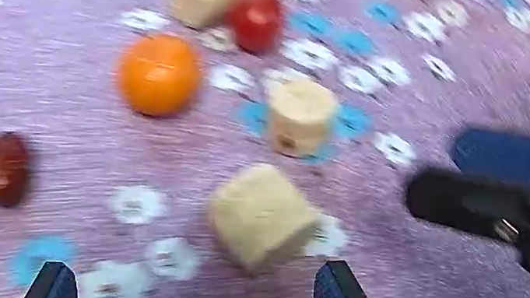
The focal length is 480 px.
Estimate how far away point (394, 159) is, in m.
0.211
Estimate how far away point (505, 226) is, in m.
0.107
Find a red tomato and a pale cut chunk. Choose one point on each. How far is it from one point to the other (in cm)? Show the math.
Red tomato: pixel (257, 19), depth ≈ 22.9 cm
Pale cut chunk: pixel (265, 216), depth ≈ 15.7 cm
Difference in the image plane ≈ 8.6 cm
Depth difference = 22.9 − 15.7 = 7.2 cm
Total distance = √(difference in the image plane² + depth difference²) = √(8.6² + 7.2²) = 11.2 cm
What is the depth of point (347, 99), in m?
0.230
